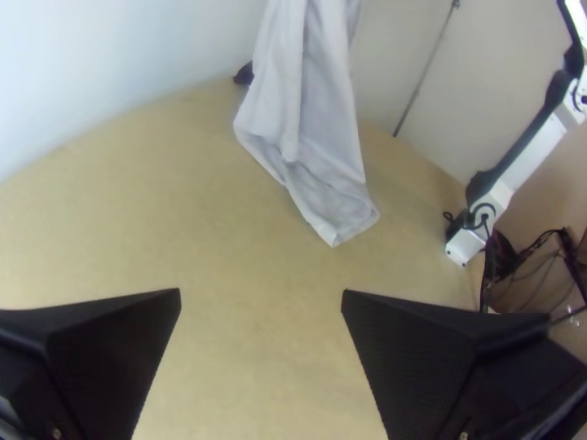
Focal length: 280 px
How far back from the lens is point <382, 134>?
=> Approx. 68.1 centimeters
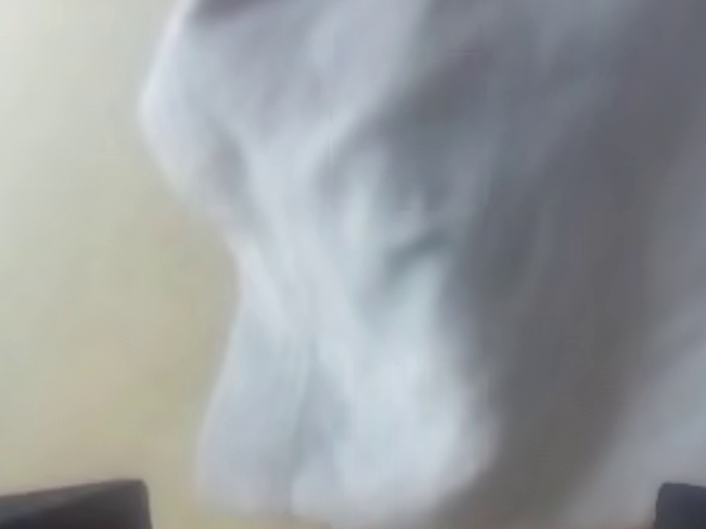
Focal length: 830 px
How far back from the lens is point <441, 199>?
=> Approx. 13.4 centimeters
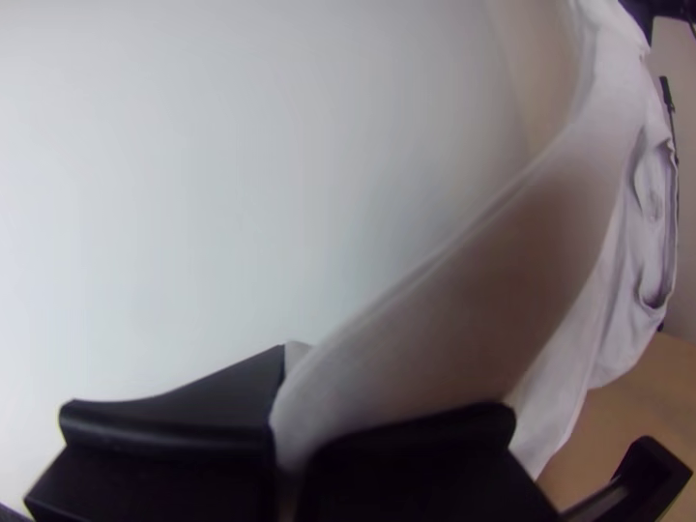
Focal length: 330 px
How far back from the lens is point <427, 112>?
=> Approx. 68.4 centimeters
